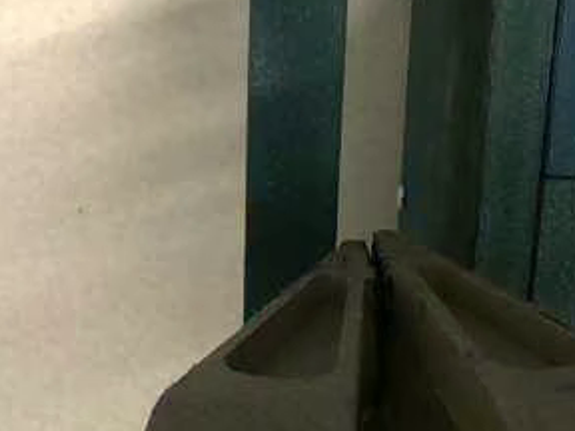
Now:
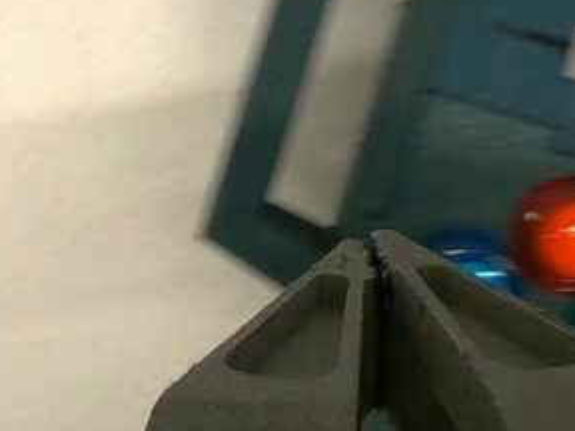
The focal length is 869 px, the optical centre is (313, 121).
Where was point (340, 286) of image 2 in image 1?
on the gripper
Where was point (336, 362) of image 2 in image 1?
on the gripper
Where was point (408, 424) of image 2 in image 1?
on the gripper
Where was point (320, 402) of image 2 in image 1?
on the gripper
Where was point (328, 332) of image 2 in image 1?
on the gripper
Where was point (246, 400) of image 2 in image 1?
on the gripper
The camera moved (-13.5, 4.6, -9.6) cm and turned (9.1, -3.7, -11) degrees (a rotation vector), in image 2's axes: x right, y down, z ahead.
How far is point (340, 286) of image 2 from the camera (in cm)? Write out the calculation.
Match in image 1: it moves with the camera, so can't triangulate
Estimated depth ≈ 11.3 cm
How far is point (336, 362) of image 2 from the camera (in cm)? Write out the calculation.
Match in image 1: it moves with the camera, so can't triangulate
Estimated depth ≈ 9.2 cm
